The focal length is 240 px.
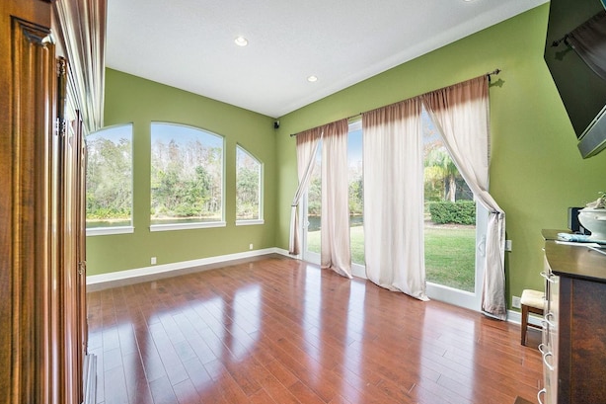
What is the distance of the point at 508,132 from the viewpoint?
253 cm

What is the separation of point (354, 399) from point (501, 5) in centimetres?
375

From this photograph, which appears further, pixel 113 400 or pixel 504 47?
pixel 504 47

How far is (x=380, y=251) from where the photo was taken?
11.5 feet

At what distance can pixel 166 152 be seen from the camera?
13.9 ft

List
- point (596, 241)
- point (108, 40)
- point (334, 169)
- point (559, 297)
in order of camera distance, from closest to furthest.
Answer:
point (559, 297)
point (596, 241)
point (108, 40)
point (334, 169)

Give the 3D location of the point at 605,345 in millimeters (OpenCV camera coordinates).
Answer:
(1079, 511, 855)

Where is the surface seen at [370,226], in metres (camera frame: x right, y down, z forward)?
(1.03, 0.38, 3.65)

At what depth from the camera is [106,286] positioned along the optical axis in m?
3.39

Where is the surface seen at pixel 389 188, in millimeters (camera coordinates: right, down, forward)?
(1234, -197, 3410)

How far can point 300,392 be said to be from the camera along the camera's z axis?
63.7 inches

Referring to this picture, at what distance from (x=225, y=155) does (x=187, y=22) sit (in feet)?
8.15

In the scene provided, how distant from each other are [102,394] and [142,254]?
8.99 ft

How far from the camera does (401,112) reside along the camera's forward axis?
3295 millimetres

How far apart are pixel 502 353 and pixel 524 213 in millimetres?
1369

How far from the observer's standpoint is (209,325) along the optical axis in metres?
2.44

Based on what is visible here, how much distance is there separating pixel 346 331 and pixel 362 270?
1662 mm

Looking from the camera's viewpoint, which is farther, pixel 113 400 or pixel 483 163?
pixel 483 163

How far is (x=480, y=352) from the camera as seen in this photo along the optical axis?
2053 mm

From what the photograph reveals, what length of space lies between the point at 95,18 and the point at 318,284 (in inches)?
138

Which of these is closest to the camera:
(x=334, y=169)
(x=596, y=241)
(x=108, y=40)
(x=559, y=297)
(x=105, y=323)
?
(x=559, y=297)

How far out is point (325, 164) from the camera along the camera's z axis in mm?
4390

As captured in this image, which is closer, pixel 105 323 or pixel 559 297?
pixel 559 297
